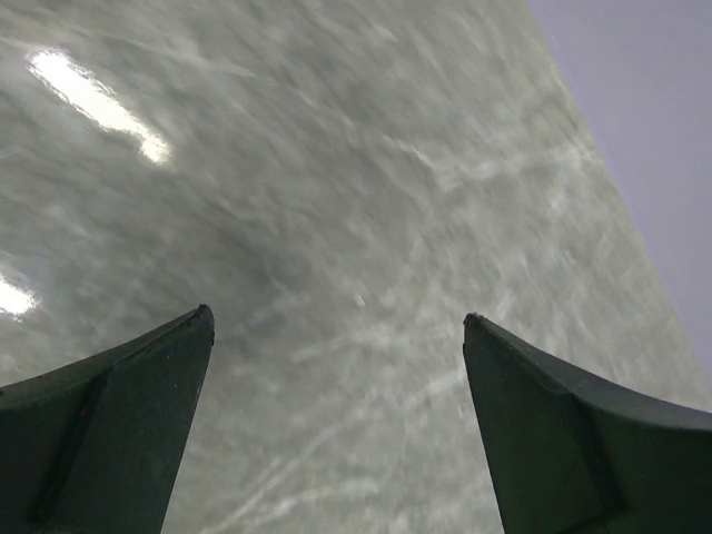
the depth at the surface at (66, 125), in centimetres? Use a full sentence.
The range from the camera to the surface at (66, 125) is 22.7 centimetres.

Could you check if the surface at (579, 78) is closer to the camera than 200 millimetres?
no

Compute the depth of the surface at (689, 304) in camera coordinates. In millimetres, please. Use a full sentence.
From the lens, the surface at (689, 304) is about 561 millimetres away.

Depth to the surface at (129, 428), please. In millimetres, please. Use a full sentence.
The surface at (129, 428) is at a depth of 96 millimetres.

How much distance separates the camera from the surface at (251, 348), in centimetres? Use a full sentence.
Seen from the camera, the surface at (251, 348) lies at a depth of 30.7 centimetres.

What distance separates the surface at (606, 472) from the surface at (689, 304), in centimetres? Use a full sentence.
The Euclidean distance from the surface at (606, 472) to the surface at (689, 304) measures 63.6 centimetres.

